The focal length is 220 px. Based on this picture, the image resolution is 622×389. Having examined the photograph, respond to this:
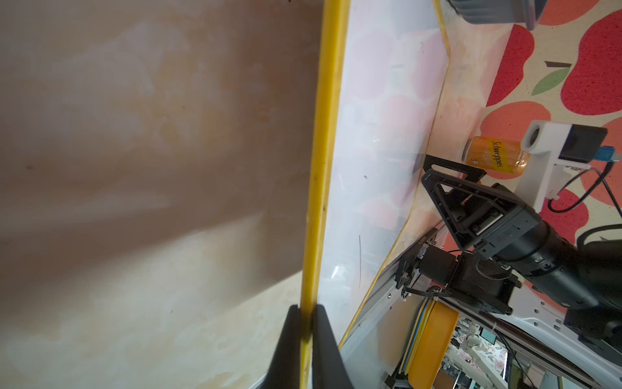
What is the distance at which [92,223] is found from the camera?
0.081 metres

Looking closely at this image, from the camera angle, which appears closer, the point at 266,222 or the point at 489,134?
the point at 266,222

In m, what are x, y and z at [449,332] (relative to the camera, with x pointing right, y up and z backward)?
(0.443, -0.414, -0.678)

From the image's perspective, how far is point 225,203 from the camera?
0.116 meters

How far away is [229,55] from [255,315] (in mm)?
158

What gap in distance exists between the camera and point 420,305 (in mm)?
742

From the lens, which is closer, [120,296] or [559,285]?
[120,296]

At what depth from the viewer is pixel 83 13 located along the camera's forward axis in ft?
0.210

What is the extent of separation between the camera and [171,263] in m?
0.106

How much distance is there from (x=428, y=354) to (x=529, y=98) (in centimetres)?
76.2

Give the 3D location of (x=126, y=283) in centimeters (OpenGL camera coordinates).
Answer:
(-7.9, -3.8, -9.5)

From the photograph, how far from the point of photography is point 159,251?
100 millimetres

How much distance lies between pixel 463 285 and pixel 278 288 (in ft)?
1.258

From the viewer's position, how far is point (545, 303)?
33.8 cm

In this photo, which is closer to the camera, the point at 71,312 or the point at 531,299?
the point at 71,312

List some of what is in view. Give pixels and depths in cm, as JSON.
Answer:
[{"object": "orange drink can", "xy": [495, 155], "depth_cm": 47.3}]

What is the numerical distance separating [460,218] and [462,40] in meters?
0.211

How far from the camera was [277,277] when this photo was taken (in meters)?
0.167
